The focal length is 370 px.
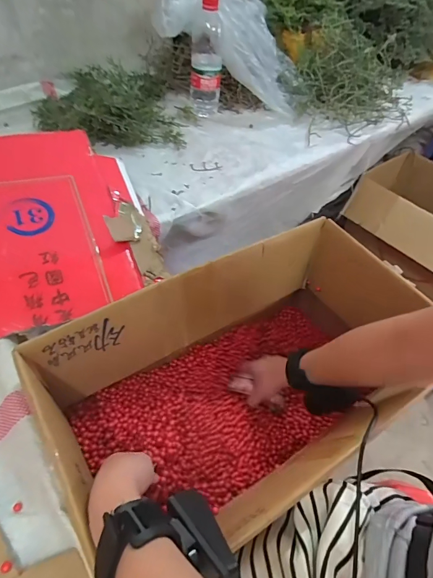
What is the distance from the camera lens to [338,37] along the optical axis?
82.4 cm

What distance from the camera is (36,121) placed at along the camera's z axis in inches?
29.32

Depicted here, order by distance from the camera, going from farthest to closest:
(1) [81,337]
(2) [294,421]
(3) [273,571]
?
1. (2) [294,421]
2. (1) [81,337]
3. (3) [273,571]

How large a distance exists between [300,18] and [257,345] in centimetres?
79.7

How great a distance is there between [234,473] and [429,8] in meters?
1.25

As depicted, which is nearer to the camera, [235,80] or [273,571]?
[273,571]

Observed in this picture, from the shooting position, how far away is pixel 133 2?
78.0 cm

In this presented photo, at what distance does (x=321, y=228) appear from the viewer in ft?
1.76

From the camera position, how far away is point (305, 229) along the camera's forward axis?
1.711 ft

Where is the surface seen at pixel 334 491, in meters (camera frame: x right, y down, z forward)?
(0.109, 0.187, 0.339)

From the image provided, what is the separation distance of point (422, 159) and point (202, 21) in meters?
0.87

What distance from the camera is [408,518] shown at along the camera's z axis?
32.2cm

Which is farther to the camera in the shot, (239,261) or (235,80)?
(235,80)

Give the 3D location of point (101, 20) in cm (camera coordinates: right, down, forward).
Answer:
(-25.0, -58.1, 79.4)

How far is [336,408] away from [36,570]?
359 mm

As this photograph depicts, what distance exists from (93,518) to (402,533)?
0.826 feet

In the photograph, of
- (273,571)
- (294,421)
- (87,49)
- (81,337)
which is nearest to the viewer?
(273,571)

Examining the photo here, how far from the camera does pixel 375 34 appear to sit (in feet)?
3.33

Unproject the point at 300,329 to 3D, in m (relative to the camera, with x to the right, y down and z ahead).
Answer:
(0.148, 0.072, 0.649)

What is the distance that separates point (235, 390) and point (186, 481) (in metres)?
0.20

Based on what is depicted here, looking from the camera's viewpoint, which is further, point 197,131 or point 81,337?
point 197,131

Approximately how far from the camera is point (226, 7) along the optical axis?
0.71m

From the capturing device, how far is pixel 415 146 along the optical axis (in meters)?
1.37
